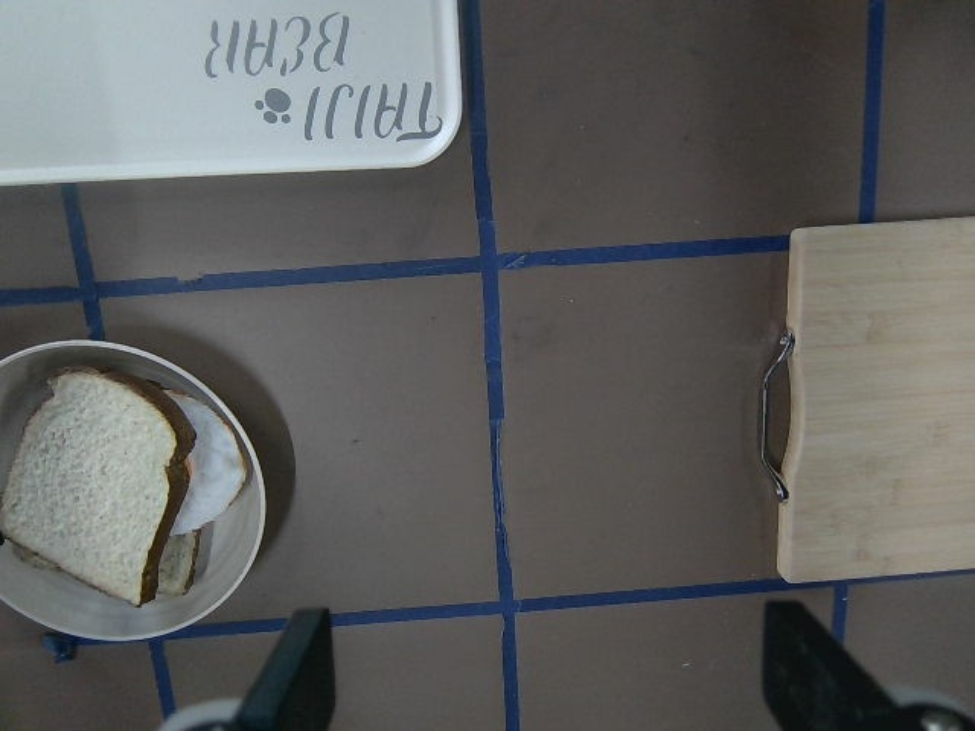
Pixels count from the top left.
[request] would 500 mm of forward travel leave the gripper short of the bread at [93, 495]
Write 1 for yes and 0 for no.
[reply] 0
[request] How far left/right must the TCP travel to sit in line with the bread at [93, 495]?
[reply] left 246 mm
